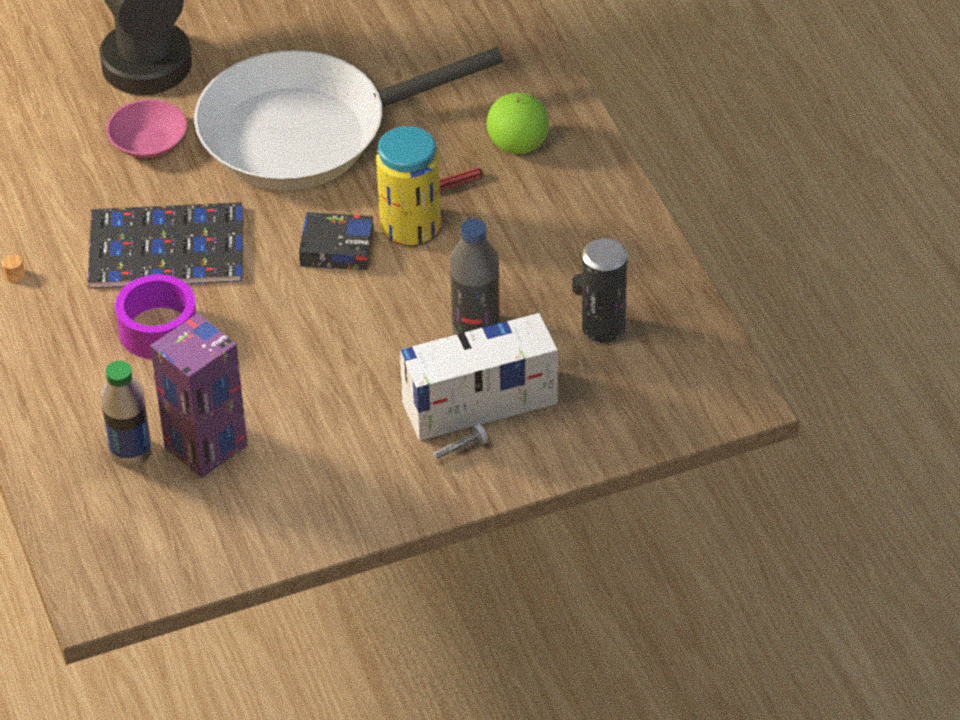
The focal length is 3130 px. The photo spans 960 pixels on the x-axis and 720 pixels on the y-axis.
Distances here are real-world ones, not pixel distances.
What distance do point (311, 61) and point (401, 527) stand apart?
0.77 meters

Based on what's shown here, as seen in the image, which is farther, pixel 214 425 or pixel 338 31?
pixel 338 31

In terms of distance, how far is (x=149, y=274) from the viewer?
385.8 centimetres

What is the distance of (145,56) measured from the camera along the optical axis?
4.08 m

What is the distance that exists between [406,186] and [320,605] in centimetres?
86.4

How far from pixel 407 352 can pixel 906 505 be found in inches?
46.47

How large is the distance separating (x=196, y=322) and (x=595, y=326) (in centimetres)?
49.8

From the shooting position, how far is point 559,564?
177.31 inches

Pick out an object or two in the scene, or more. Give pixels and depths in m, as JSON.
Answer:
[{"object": "bolt", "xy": [461, 443], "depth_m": 3.657}]

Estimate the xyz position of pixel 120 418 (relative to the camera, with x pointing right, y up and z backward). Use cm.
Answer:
(-41.3, -6.7, -359.9)

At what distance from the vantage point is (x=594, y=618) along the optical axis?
14.554ft

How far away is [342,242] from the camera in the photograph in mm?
3867

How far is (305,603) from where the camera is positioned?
175.73 inches

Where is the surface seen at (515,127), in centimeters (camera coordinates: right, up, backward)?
(4.5, 29.4, -395.5)

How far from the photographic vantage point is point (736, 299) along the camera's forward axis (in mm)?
4855

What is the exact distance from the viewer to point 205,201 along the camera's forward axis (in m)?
3.96

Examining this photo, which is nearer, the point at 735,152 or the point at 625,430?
the point at 625,430

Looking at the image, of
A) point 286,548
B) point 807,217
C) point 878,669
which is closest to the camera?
point 286,548
